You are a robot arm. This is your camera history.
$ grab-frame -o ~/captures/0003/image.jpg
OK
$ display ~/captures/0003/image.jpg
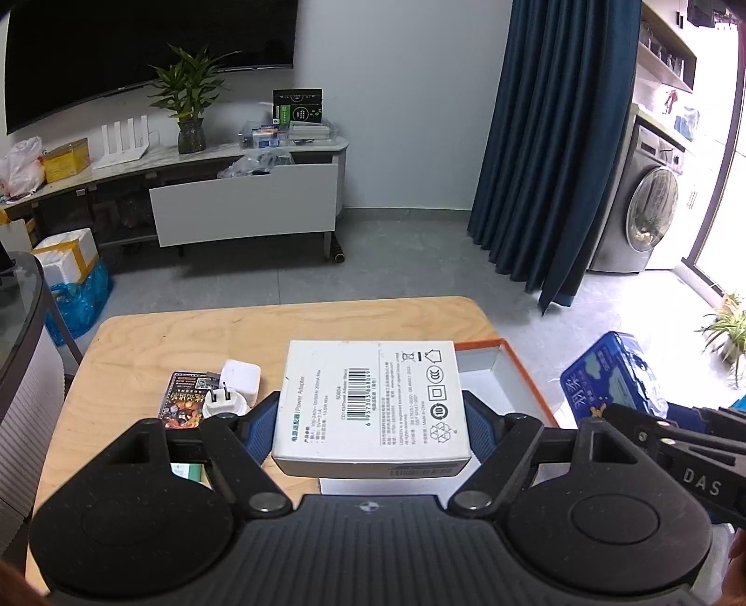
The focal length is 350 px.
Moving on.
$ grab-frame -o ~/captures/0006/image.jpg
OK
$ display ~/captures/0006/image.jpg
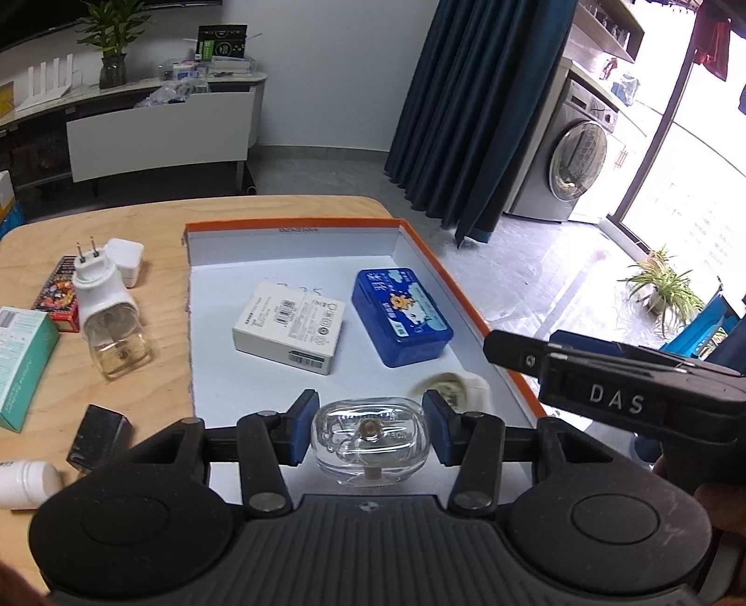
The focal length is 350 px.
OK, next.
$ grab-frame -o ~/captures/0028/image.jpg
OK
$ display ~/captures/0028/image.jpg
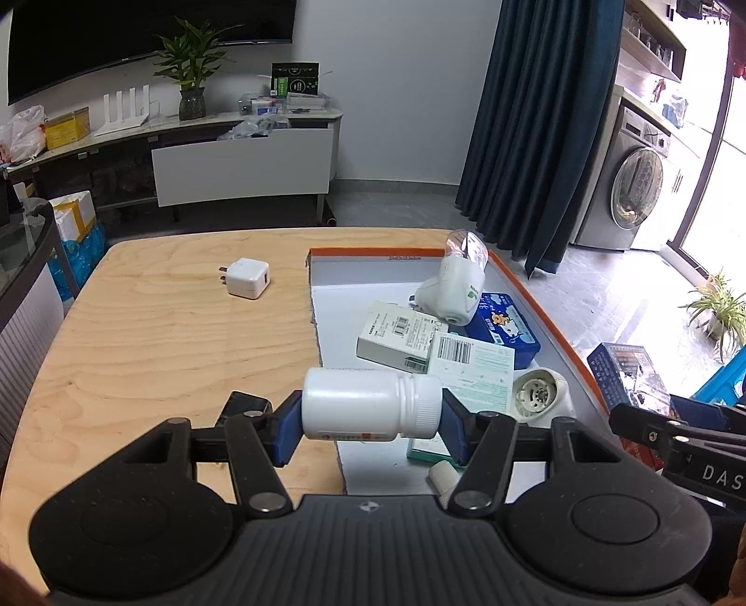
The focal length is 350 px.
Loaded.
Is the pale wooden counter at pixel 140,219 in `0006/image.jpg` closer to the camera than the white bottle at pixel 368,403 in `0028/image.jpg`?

No.

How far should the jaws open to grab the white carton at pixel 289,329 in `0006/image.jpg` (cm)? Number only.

7.6

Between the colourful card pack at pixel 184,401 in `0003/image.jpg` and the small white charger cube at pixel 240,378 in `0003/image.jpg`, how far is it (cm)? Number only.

6.6

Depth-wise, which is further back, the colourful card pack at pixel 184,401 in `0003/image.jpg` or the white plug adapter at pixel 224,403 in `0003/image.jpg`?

colourful card pack

